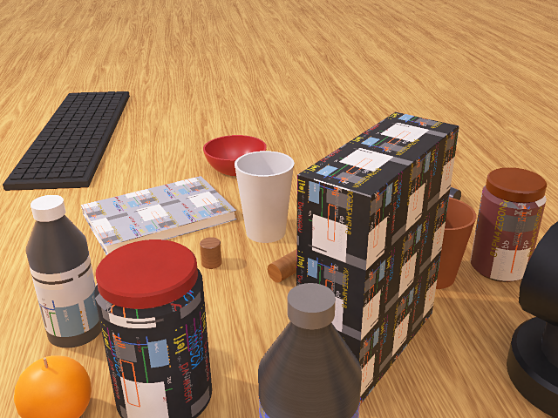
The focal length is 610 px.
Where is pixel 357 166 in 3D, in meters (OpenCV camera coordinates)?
(0.064, -0.034, 0.496)

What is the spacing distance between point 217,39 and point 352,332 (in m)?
1.409

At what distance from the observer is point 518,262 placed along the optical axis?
71.3 centimetres

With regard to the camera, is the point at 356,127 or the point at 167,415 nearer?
the point at 167,415

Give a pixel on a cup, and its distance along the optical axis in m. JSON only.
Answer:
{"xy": [264, 193], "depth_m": 0.768}

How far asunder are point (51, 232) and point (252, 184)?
0.262 meters

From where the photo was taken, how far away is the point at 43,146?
1.065 metres

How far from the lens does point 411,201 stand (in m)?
0.524

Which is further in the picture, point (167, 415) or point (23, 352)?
point (23, 352)

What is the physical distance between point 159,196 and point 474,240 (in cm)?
44.5

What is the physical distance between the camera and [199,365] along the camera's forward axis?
0.529 m

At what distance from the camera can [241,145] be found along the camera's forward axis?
103.6 centimetres

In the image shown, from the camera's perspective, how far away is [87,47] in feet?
5.608

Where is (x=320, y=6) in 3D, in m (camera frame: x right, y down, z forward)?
(0.147, -0.722, 2.178)

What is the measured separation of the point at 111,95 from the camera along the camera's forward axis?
1.295 metres

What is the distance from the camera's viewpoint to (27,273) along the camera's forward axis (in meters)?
0.757

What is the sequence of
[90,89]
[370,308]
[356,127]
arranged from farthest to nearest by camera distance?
[90,89]
[356,127]
[370,308]

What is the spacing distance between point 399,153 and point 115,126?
30.89 inches
